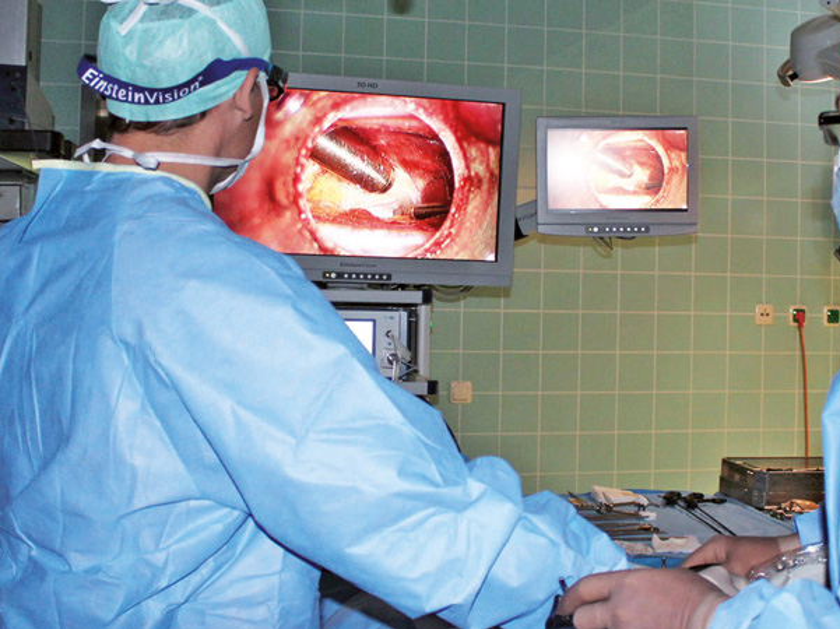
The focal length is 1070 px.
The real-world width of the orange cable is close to 0.01 meters.
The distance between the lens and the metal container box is 3.05 meters.
